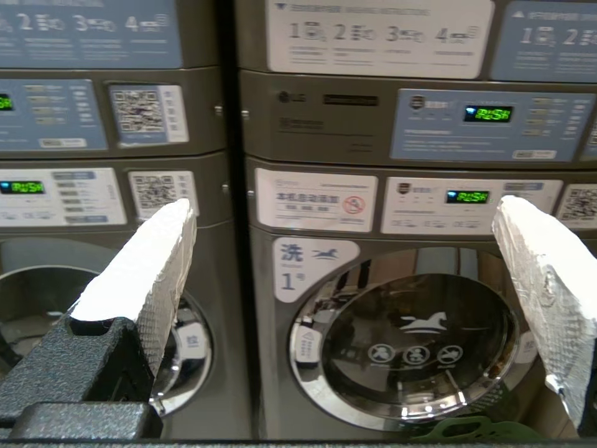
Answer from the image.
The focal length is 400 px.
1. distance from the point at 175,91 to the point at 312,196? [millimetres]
257
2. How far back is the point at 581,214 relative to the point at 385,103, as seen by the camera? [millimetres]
101
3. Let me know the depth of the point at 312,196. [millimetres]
662
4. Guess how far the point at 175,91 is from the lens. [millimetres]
595
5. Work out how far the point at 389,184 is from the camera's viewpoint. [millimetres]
637
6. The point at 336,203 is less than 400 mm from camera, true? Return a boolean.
False
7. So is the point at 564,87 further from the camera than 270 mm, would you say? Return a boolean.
True
